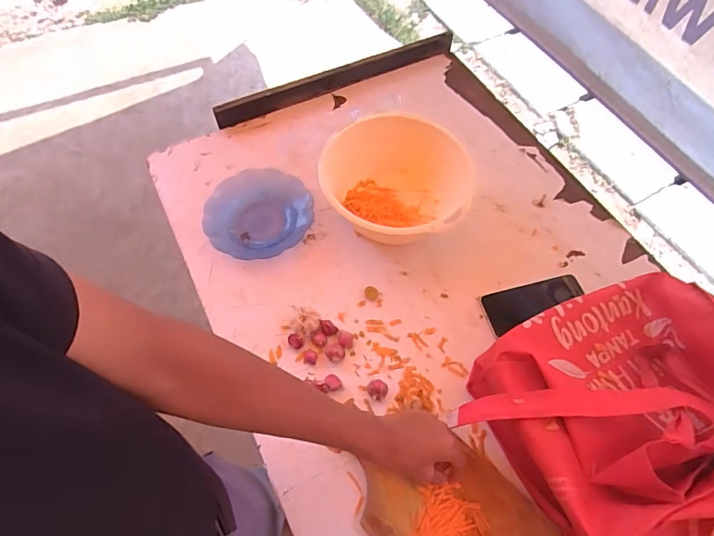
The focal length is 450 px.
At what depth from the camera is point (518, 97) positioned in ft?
7.98

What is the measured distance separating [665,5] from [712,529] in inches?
32.10

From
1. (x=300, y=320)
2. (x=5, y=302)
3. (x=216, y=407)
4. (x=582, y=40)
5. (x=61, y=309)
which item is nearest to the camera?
(x=5, y=302)

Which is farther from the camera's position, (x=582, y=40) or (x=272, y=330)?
(x=582, y=40)

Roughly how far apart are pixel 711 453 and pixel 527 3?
3.327 feet

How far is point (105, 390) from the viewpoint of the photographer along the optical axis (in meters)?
0.26

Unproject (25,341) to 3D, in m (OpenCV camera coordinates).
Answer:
(-0.160, 0.035, 0.218)

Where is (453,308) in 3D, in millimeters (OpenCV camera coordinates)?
(153, 64, 718)

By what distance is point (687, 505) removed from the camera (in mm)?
416

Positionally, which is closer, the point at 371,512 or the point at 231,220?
the point at 371,512

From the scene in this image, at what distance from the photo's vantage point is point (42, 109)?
6.778 ft

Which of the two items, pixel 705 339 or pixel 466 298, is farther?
pixel 466 298

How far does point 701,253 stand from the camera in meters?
2.10

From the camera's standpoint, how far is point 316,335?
67.5 centimetres

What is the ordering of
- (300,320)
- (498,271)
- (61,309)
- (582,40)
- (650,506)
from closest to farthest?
(61,309) → (650,506) → (300,320) → (498,271) → (582,40)

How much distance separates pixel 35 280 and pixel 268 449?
452 mm

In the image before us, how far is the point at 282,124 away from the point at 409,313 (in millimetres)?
480

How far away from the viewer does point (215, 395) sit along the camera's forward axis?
0.36 meters

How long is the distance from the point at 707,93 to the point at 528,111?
5.581 ft

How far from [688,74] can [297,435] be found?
0.88 m

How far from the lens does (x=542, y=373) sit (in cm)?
52.4

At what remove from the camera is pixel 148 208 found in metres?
1.79

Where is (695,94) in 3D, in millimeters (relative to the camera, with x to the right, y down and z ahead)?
(590, -303, 789)
